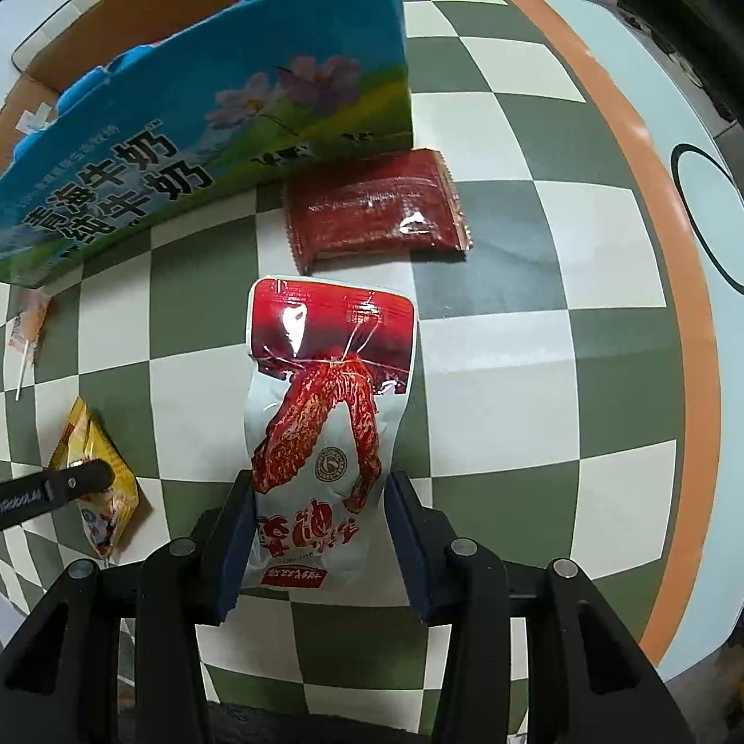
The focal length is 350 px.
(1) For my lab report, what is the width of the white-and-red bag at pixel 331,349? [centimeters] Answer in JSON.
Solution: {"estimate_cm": 5.0}
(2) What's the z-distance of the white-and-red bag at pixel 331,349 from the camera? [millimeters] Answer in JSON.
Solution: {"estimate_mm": 112}
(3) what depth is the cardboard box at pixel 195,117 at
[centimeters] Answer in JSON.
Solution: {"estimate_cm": 10.8}
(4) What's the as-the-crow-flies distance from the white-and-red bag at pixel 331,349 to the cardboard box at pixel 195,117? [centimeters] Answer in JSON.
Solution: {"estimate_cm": 11.6}
